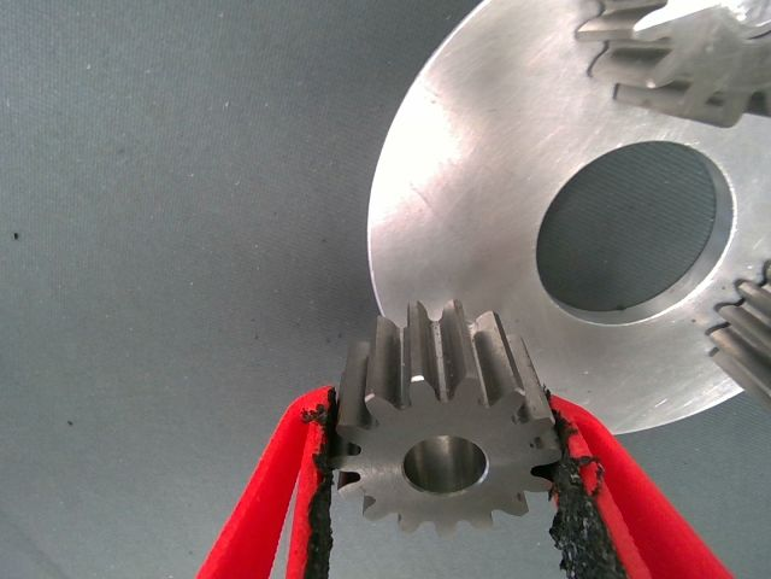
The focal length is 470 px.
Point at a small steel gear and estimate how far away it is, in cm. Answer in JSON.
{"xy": [446, 421], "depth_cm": 7.9}
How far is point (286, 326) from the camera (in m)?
0.141
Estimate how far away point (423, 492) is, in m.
0.088
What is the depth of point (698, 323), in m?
0.137
